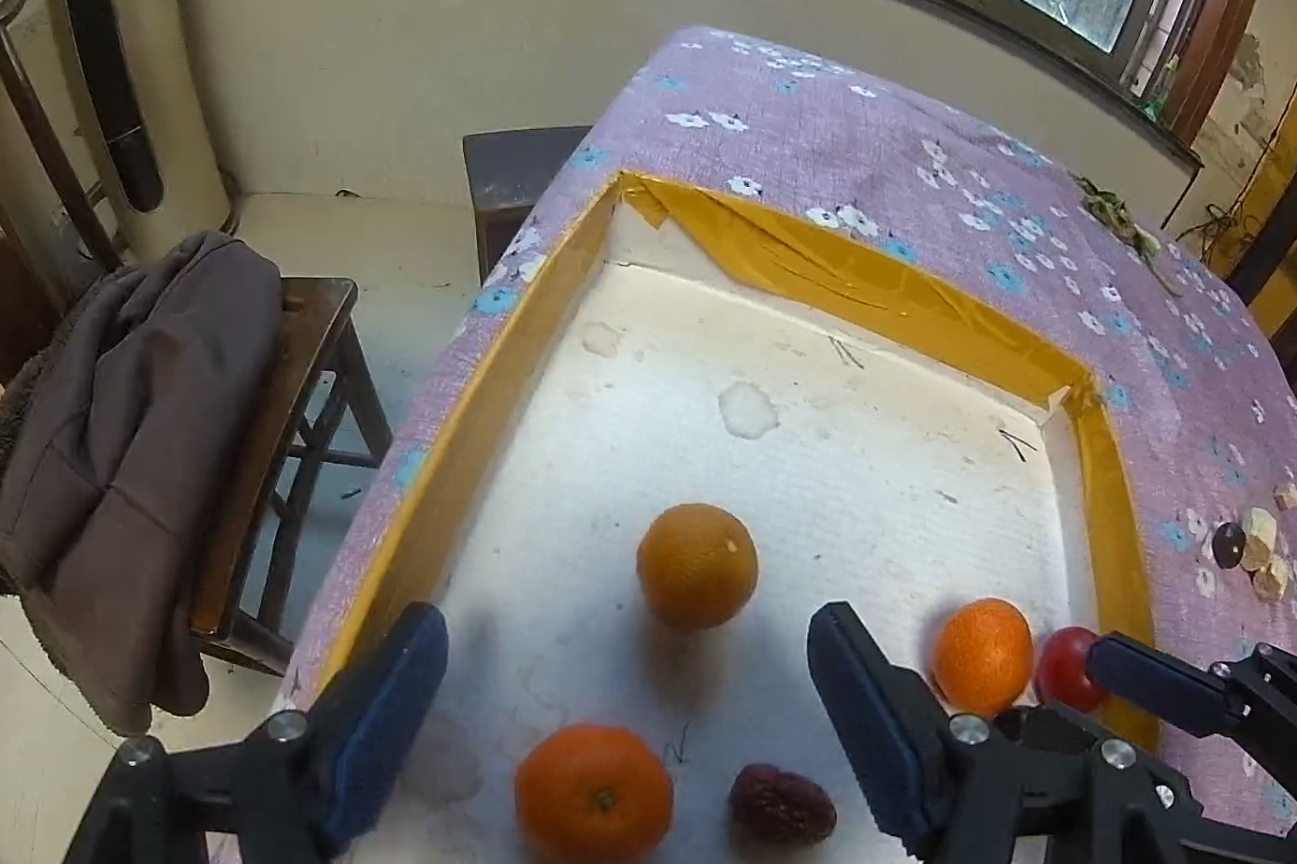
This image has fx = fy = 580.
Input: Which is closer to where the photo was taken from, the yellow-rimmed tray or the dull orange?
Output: The dull orange.
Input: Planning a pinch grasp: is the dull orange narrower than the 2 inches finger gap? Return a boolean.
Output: True
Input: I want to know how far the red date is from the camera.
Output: About 4.5 inches.
